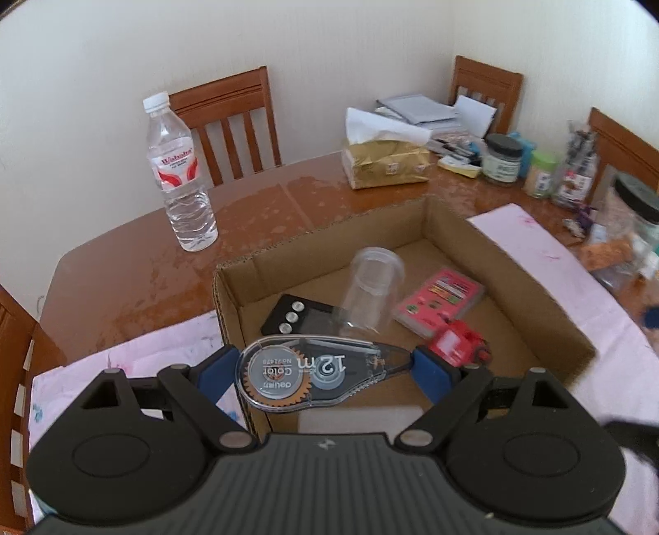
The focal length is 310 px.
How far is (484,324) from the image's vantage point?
0.863 feet

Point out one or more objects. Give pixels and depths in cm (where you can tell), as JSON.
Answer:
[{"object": "clear correction tape dispenser", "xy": [312, 377]}, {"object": "cardboard box", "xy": [511, 264], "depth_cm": 24.1}]

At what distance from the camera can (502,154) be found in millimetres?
421

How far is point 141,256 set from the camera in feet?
1.352

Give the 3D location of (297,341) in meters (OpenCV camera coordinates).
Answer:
(-0.013, 0.028, 0.132)

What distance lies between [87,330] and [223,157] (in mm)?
887

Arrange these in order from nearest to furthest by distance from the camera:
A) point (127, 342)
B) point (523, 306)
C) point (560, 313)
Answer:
point (560, 313), point (523, 306), point (127, 342)

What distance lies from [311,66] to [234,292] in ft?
3.517

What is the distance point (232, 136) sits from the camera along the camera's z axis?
1006 millimetres

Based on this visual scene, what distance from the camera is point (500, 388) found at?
0.081 meters

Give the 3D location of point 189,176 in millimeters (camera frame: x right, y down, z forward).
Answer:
(-166, -122, 334)

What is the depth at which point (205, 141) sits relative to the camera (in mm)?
959

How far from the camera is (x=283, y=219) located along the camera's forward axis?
17.16 inches

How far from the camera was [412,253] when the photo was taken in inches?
13.72

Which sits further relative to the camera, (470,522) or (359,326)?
(359,326)

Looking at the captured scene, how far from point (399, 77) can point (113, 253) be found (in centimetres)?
130.8

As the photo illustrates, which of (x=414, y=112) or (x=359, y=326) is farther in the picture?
(x=414, y=112)

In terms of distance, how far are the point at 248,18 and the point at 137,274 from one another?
0.968m
